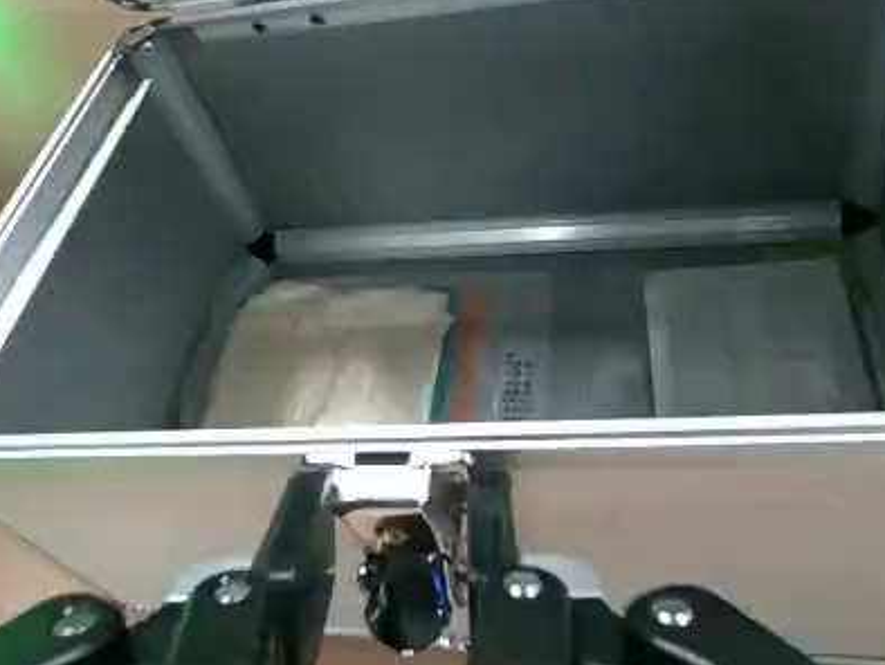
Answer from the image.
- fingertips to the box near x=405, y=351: 15.6 cm
